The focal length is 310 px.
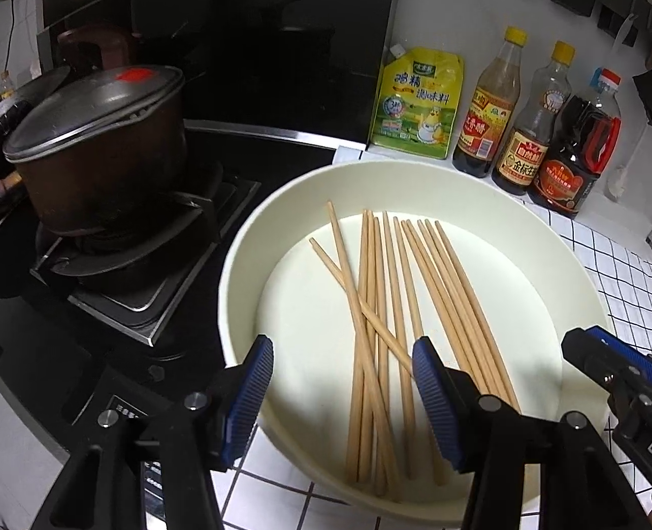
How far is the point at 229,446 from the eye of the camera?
0.066 m

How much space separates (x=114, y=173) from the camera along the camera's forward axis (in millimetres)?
192

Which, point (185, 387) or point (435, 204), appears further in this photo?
point (435, 204)

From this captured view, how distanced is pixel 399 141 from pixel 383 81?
9.9 centimetres

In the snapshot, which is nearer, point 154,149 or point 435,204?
point 154,149

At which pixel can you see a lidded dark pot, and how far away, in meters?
(100, 156), 0.173 meters

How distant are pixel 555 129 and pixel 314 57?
37.1 centimetres

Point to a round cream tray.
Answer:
[263, 227]

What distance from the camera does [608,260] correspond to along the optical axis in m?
0.324

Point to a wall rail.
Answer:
[642, 9]

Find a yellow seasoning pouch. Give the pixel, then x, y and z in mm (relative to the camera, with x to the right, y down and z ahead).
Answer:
(418, 100), at (138, -252, 414)

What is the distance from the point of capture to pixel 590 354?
0.336 feet

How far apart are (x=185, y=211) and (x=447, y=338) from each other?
24.3 cm

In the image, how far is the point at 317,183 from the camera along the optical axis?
9.90 inches

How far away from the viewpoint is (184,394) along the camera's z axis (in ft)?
0.647

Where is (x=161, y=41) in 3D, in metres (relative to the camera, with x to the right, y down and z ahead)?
(-0.292, -0.382, 0.378)

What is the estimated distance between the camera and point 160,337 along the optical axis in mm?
226

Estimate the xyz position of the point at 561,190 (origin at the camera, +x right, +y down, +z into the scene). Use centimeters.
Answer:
(35.0, -11.2, 35.7)

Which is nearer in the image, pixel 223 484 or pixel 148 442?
pixel 148 442

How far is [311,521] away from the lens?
0.467 feet

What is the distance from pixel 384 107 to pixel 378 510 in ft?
1.587
